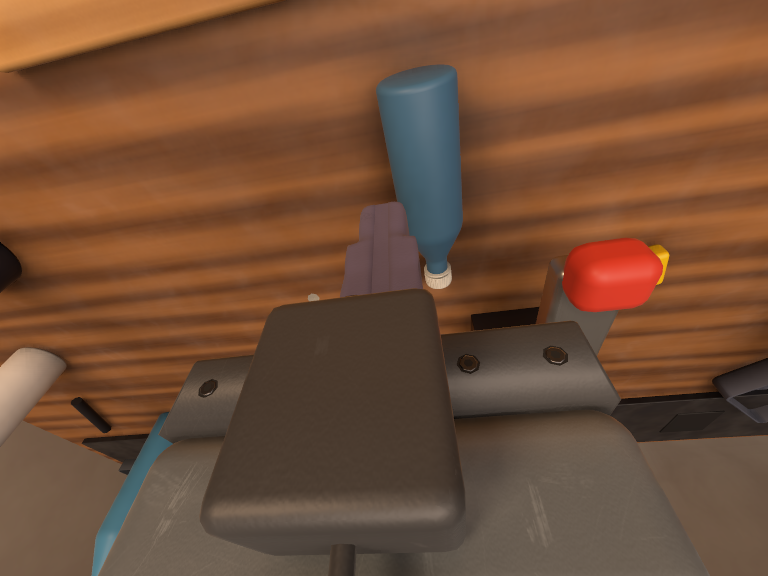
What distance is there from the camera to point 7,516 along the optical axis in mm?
893

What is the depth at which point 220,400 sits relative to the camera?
73mm

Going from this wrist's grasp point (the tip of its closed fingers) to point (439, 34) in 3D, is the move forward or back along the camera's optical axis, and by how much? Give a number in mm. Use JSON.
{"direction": "forward", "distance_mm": 51}

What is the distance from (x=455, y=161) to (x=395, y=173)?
43mm

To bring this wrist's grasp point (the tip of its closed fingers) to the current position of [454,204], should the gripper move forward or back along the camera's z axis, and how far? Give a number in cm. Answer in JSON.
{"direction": "forward", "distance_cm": 8.6}

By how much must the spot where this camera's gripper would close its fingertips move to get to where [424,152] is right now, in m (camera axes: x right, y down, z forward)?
(0.025, -0.060, 0.052)

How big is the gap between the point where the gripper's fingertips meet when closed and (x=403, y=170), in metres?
0.086

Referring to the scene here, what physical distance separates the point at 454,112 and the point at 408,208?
7.1 cm

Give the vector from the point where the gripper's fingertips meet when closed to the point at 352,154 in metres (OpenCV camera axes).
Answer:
(-0.027, -0.080, 0.105)

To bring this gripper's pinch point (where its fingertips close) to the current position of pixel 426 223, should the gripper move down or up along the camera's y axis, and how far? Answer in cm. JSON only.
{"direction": "up", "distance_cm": 2.1}

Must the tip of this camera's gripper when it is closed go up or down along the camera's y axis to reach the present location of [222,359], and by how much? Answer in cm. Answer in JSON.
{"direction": "down", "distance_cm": 4.8}

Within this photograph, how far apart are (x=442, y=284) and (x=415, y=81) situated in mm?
174

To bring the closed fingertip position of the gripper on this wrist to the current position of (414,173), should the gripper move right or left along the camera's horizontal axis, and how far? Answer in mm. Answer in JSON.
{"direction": "right", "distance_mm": 20}

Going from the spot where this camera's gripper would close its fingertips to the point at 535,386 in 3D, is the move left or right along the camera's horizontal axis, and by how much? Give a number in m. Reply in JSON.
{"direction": "right", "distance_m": 0.028}

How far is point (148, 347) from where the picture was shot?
1.478 feet

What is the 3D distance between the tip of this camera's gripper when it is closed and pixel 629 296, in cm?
14.5

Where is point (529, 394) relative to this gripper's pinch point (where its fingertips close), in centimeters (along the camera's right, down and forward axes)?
(2.7, 5.0, -9.4)

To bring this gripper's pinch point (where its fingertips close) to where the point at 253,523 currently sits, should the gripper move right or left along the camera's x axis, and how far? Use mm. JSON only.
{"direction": "left", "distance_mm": 16}

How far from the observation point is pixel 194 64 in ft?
0.718

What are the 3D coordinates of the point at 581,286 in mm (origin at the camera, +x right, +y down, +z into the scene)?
(115, -1, 184)
